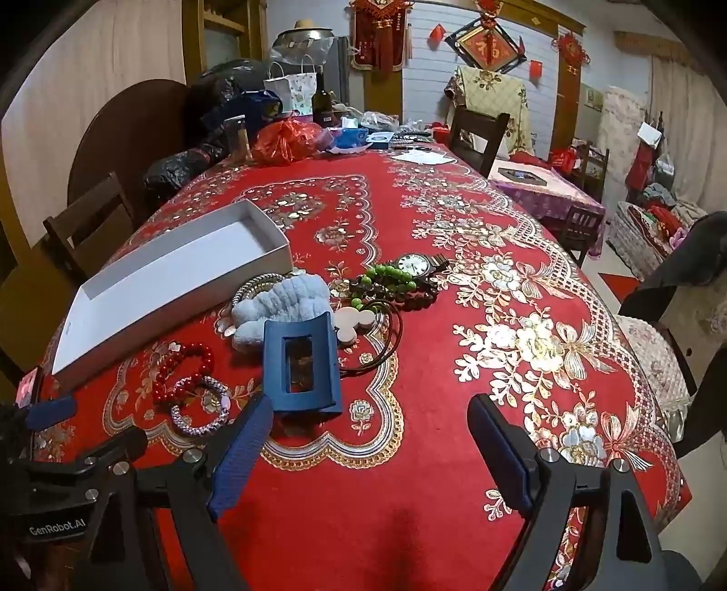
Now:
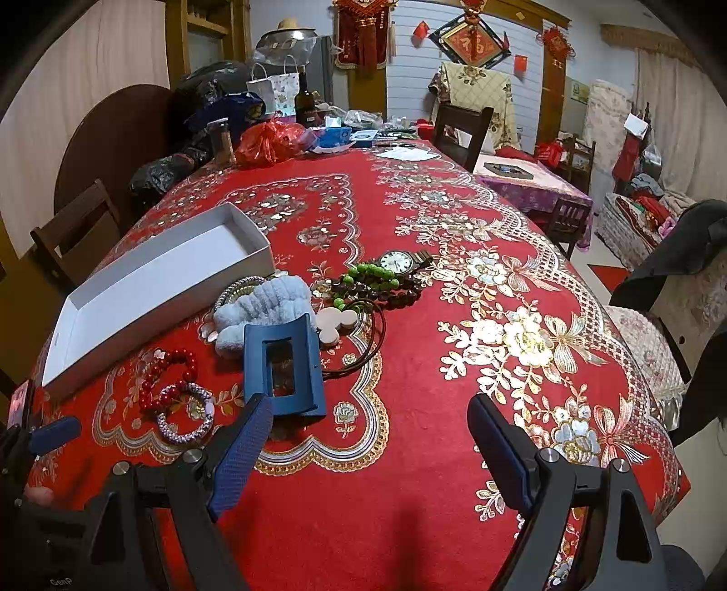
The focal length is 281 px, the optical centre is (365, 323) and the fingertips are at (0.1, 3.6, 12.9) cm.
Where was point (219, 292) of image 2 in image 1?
[236, 287]
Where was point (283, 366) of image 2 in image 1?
[301, 363]
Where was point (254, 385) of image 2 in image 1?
[273, 380]
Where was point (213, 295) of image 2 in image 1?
[230, 291]
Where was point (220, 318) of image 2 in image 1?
[238, 313]
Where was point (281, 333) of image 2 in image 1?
[300, 330]
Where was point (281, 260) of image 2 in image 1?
[298, 259]
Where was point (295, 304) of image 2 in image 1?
[314, 303]
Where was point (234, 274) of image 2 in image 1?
[252, 271]
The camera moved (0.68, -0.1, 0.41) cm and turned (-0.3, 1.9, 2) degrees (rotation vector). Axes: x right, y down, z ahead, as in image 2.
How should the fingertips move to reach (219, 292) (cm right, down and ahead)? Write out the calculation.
In image 1: (236, 287)
Lens distortion: too large to triangulate
Estimated depth ≈ 26.3 cm
Right of the camera ≈ -15.2 cm
Down from the camera ≈ -3.2 cm
Offset = (right, down, depth) − fingertips = (-15.2, -3.2, 26.3) − (0.1, 3.6, 12.9) = (-15.3, -6.8, 13.4) cm
If I closed now, would that point be between the fingertips? no
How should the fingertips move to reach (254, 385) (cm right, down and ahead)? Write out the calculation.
In image 1: (273, 380)
Lens distortion: too large to triangulate
Estimated depth ≈ 16.4 cm
Right of the camera ≈ -7.0 cm
Down from the camera ≈ 3.9 cm
Offset = (right, down, depth) − fingertips = (-7.0, 3.9, 16.4) − (0.1, 3.6, 12.9) = (-7.1, 0.3, 3.5) cm
If I closed now, would that point be between the fingertips? no
